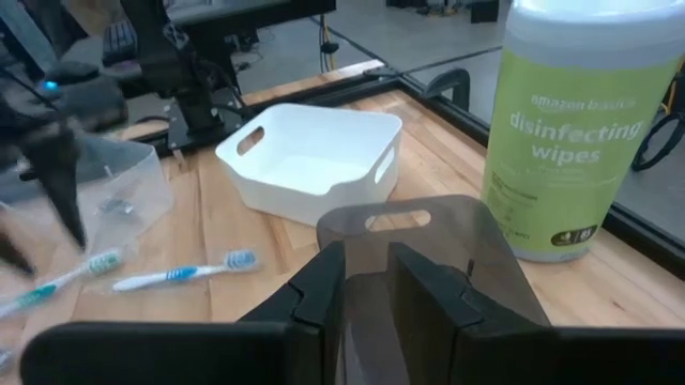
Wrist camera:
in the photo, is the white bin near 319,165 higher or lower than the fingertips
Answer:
higher
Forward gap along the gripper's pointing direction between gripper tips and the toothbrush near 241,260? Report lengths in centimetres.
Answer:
21.4 centimeters
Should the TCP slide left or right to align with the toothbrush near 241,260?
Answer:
left
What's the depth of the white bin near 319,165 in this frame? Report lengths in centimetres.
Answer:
48.8 centimeters
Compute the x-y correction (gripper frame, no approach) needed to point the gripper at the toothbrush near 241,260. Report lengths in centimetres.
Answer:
left by 11.2 centimeters and down by 13.3 centimeters
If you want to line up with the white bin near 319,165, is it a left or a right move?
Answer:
left
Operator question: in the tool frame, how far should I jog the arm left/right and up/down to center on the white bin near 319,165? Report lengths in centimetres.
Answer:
left by 4.0 centimeters and down by 7.8 centimeters
